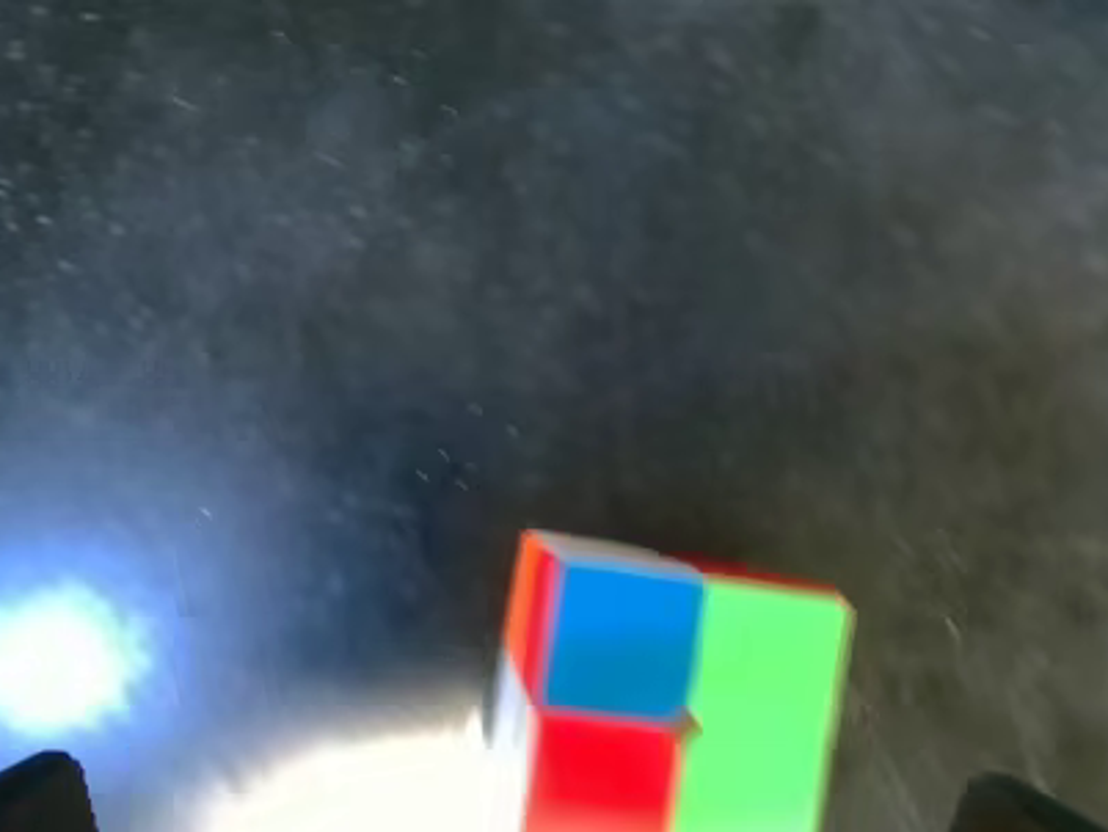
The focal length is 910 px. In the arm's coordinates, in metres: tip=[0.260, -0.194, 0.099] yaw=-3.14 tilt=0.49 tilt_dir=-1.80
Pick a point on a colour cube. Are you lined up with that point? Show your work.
Colour cube: pixel (671, 679)
Spot straight below the gripper: (474, 638)
Error right in the image ≈ 0.028 m
Error up in the image ≈ 0.003 m
Image right, in the arm's axes = (cos(yaw), sin(yaw)) = (cos(-3.14), sin(-3.14)) = (-1.000, -0.002)
Image up, in the arm's axes = (-sin(yaw), cos(yaw)) = (0.002, -1.000)
Move = error right · image right + error up · image up = 0.028 · (-1.000, -0.002) + 0.003 · (0.002, -1.000) = (-0.028, -0.003) m
New position = tip + move = (0.260, -0.194) + (-0.028, -0.003) = (0.232, -0.197) m
Distance to move = √((-0.028)² + (-0.003)²) = 0.028 m
Lined up (within 0.02 m)? 0.028 ≥ 0.02, so no
